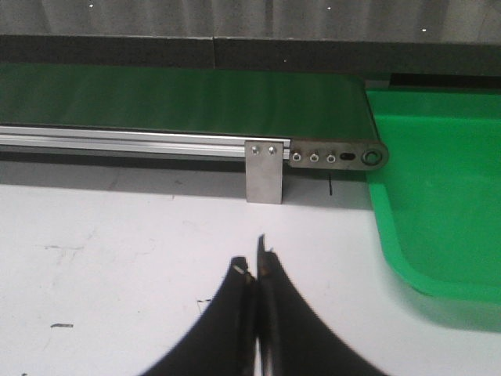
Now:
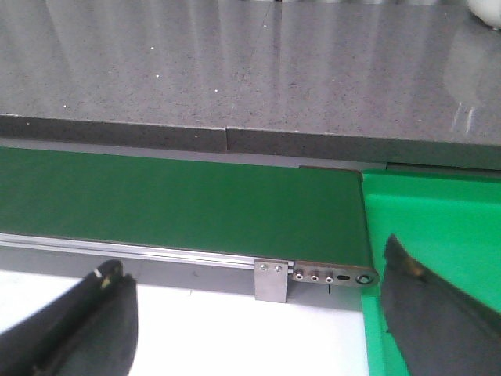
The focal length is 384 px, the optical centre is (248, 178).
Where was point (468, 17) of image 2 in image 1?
out of view
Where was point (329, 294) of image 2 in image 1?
[331, 196]
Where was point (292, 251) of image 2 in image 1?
[288, 131]
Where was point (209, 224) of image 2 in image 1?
[193, 113]
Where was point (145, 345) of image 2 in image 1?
[118, 243]
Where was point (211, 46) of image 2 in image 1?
out of view
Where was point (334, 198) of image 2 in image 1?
[335, 93]
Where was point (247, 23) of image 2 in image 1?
out of view
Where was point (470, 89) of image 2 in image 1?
[474, 12]
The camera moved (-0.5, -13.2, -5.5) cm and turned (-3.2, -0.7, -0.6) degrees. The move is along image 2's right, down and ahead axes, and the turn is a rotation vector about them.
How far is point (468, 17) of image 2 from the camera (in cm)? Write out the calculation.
Match in image 1: out of view, so can't triangulate
Depth by eye ≈ 88.1 cm
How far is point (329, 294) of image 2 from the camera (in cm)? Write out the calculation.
Match in image 1: (331, 196)
Lens distortion: small
Without the rotation = (331, 196) rotated by (3.2, 0.7, 0.6) degrees = (336, 175)
Disparity in y = 175 - 294 = -119 px
Pixels from centre = 175 - 178 = -3 px
Depth = (focal length * move down - pixels from centre * move ahead) / disparity = (384 * (-13.2) - (-3) * (-5.5)) / (-119) = (-5068.8 - 16.5) / (-119) = -5085.3 / (-119) = 42.7 cm
